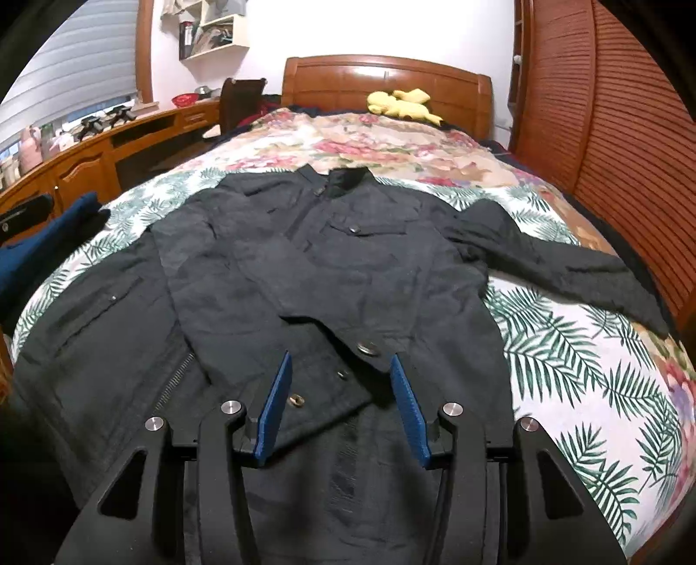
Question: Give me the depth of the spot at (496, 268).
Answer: approx. 324 mm

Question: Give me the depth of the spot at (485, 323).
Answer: approx. 236 mm

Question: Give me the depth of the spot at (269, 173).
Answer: approx. 553 mm

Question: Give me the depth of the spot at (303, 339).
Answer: approx. 205 mm

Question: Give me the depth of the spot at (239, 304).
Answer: approx. 237 mm

